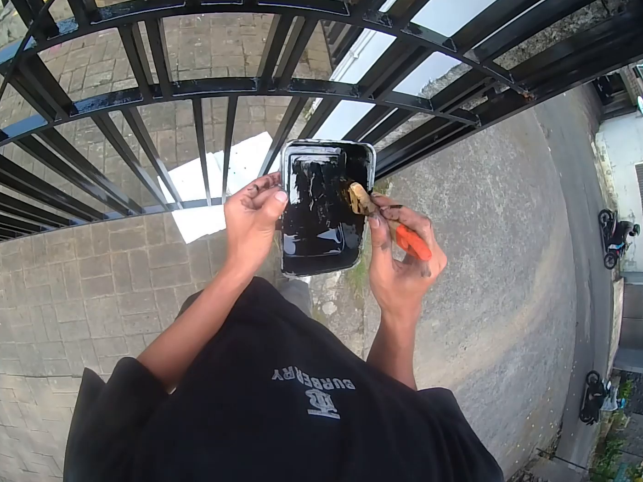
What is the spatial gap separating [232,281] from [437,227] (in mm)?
1976

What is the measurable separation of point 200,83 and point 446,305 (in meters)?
2.113

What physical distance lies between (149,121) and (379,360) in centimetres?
161.4

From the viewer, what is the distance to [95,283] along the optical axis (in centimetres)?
112.5

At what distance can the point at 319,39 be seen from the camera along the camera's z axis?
1696mm

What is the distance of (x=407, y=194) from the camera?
6.192ft

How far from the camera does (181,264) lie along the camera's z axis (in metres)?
1.316

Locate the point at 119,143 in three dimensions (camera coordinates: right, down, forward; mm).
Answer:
(-435, -223, 475)

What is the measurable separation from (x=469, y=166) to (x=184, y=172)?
2.313m

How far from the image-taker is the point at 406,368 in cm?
34.4

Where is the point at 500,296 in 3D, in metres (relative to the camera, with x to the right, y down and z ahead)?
(1.802, 0.519, 2.357)

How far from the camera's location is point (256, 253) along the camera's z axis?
319 mm

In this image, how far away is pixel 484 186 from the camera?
2348mm

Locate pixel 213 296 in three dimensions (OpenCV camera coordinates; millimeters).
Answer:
(-126, 64, 309)

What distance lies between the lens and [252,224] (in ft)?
1.030

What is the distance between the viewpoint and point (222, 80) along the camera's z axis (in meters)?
0.419

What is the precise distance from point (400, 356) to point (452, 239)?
1992 millimetres
